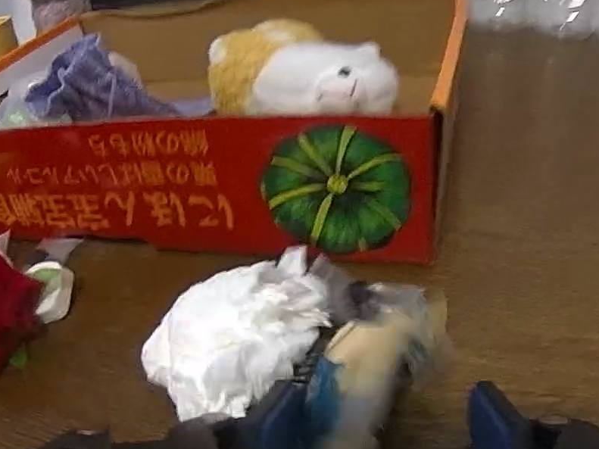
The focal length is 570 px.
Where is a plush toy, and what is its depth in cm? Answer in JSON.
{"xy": [308, 70], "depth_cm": 30.1}
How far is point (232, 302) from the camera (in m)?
0.177
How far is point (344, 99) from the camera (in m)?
0.294
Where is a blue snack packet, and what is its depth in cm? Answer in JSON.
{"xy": [361, 396], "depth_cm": 13.7}
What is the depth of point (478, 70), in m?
0.424
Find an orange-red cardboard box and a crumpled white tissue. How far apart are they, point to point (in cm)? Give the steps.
Orange-red cardboard box: pixel (157, 199), depth ≈ 23.4 cm
Crumpled white tissue: pixel (232, 335), depth ≈ 16.9 cm
Offset in the image plane ≈ 7.3 cm
Depth offset = 23.4 - 16.9 = 6.5 cm
Total distance = √(offset in the image plane² + depth offset²) = √(7.3² + 6.5²) = 9.8 cm
